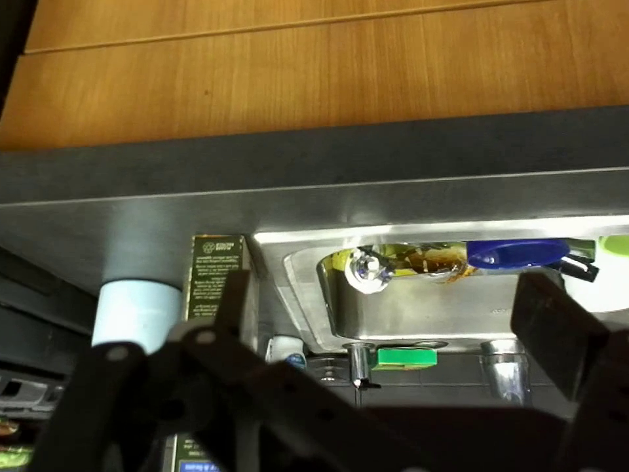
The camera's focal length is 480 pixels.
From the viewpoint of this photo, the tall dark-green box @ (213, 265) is 310 millimeters away.
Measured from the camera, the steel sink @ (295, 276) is 390 millimeters away.
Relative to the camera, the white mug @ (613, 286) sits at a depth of 537 millimeters.
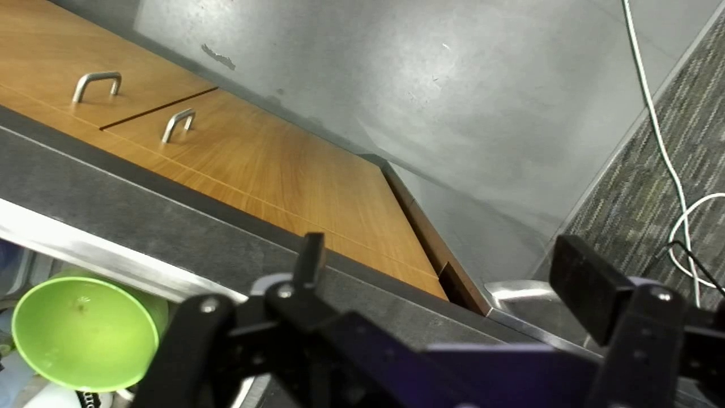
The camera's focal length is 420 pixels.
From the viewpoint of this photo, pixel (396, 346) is 87 millimeters away.
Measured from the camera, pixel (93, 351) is 460 millimeters away.
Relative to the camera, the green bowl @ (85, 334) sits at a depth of 463 millimeters.
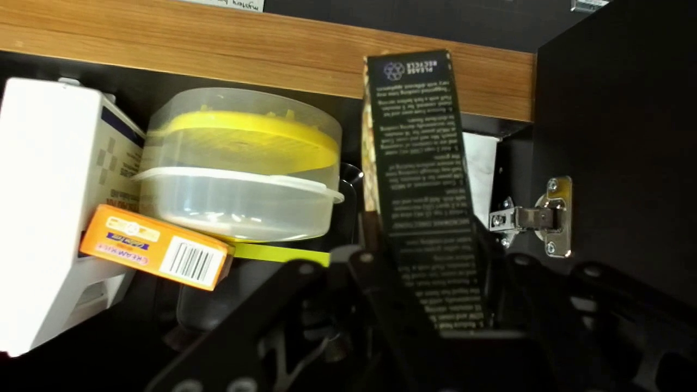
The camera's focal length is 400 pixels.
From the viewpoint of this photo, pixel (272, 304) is 102 millimeters away.
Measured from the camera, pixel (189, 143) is 312 millimeters away.
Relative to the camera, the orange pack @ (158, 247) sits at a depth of 315 millimeters.
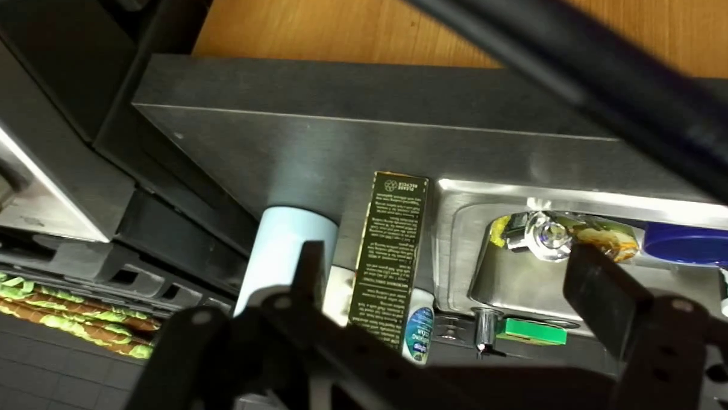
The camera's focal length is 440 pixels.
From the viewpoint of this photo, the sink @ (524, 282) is 615 millimeters away.
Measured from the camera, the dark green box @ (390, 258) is 262 millimeters away.
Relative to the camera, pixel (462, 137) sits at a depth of 227 millimeters.
